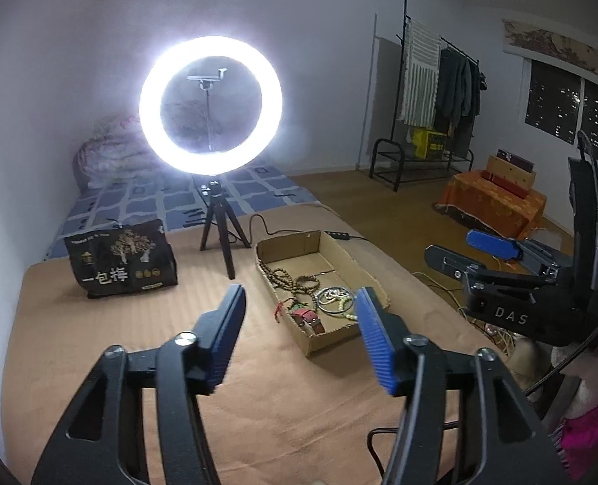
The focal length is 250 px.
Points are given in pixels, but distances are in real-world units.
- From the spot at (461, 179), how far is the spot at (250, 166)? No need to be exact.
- 1.4 m
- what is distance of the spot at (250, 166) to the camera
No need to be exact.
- 1.2 m
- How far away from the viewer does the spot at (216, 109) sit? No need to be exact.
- 0.4 m
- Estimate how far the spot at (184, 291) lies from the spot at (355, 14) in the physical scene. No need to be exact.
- 2.3 m
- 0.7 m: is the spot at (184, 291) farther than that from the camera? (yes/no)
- no
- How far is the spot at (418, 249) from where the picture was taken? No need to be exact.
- 1.2 m
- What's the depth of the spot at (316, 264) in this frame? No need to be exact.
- 0.6 m
